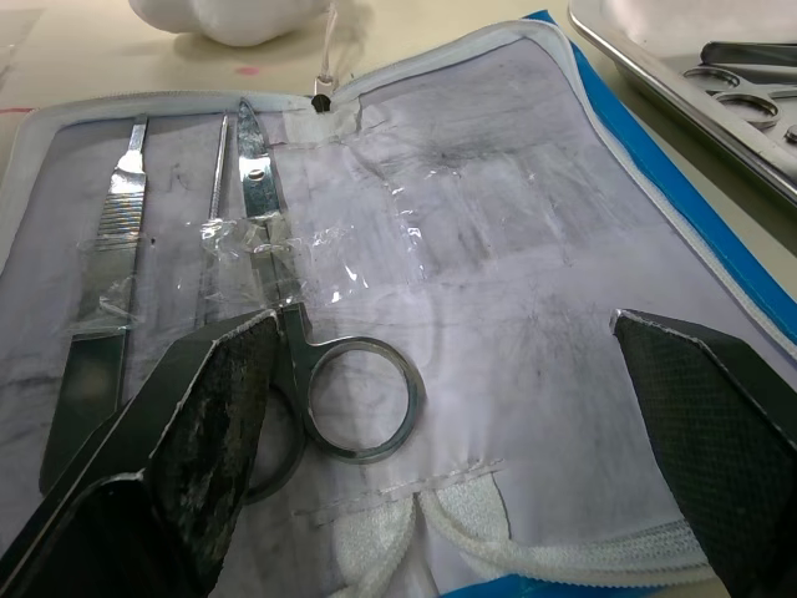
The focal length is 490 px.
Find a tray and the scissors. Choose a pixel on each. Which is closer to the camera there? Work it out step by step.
Tray: pixel (654, 37), depth ≈ 18.3 cm
Scissors: pixel (303, 358), depth ≈ 9.8 cm
Depths: 9.8 < 18.3
Closer: scissors
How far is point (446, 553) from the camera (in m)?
0.077
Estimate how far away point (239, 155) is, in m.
0.137
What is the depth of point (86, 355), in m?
0.096
